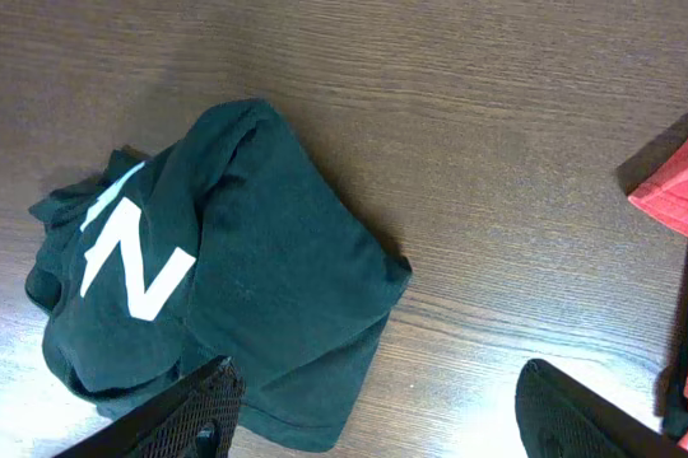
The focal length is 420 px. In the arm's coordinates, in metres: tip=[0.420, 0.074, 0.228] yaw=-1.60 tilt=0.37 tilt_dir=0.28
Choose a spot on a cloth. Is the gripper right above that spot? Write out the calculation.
Cloth: at (209, 258)
Where the gripper would land: (413, 250)
Offset right in the picture ≈ -0.125 m
Offset up in the picture ≈ 0.002 m
Picture right, in the arm's axes = (cos(yaw), sin(yaw)) = (cos(-1.60), sin(-1.60)) = (-0.029, -1.000)
Picture up, in the arm's axes = (-sin(yaw), cos(yaw)) = (1.000, -0.029)
Move = offset right · picture right + offset up · picture up = -0.125 · (-0.029, -1.000) + 0.002 · (1.000, -0.029) = (0.006, 0.125) m
Goal = tip + move = (0.420, 0.074) + (0.006, 0.125) = (0.426, 0.199) m
Length of the move = √(0.006² + 0.125²) = 0.125 m
Lined up (within 0.02 m)? 0.125 ≥ 0.02, so no
